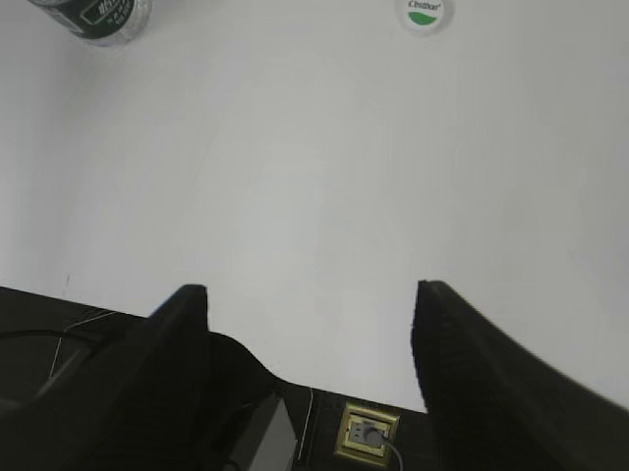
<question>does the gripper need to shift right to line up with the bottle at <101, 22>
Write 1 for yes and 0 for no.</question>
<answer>0</answer>
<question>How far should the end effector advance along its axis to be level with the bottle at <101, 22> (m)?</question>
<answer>Approximately 0.31 m.</answer>
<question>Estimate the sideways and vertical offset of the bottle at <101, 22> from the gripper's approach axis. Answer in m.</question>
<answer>Go 0.16 m left and 0.06 m up.</answer>
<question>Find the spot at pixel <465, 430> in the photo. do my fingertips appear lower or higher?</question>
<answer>In the photo, the fingertips appear higher than the spot at pixel <465, 430>.</answer>
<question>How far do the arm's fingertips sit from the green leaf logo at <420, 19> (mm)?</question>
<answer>Estimated at 330 mm.</answer>
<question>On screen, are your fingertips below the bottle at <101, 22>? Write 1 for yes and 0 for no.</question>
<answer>1.</answer>
